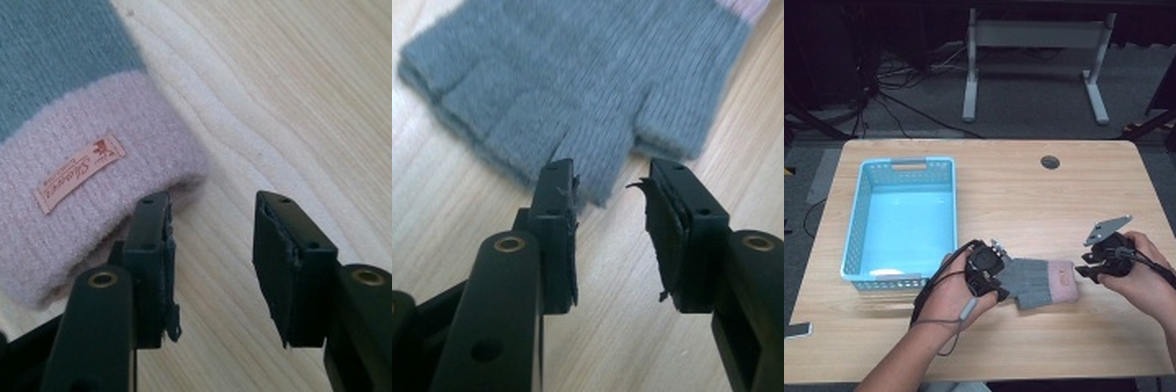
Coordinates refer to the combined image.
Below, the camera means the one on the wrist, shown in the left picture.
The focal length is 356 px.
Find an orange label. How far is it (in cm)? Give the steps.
Pixel: (80, 172)
Endpoints: (39, 201), (117, 142)
Size in pixels = sqrt((117 - 39)**2 + (201 - 142)**2) = 98 px
Physical size ~ 3.4 cm
Distance = focal length * physical size / size in pixels = 356 * 3.4 / 98 = 12.4 cm
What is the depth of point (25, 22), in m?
0.15
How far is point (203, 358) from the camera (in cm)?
14.3
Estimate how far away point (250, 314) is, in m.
0.15
